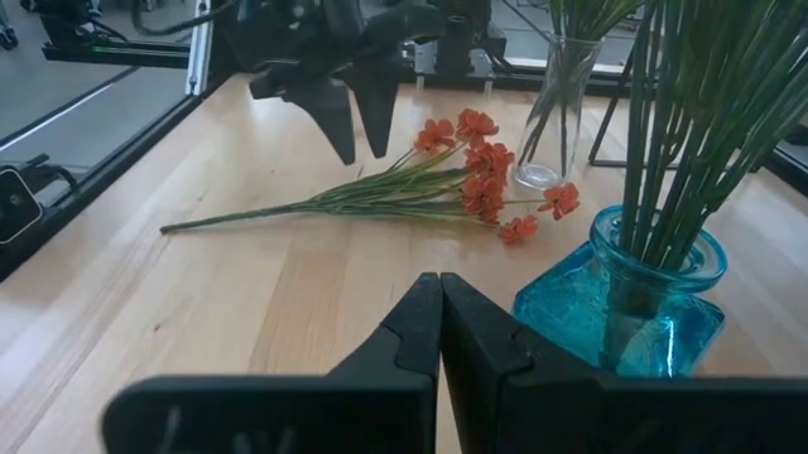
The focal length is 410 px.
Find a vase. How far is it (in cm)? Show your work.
Pixel: (548, 144)
Edges: (536, 188), (578, 41)
Apparent span = √((578 - 536)² + (188 - 41)²) = 153 px
Physical span ≈ 14.3 cm
Distance = focal length · physical span / apparent span = 410 · 14.3 / 153 = 38.3 cm
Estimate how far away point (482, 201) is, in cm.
35.6
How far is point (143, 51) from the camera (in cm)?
63.1
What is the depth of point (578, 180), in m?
0.436
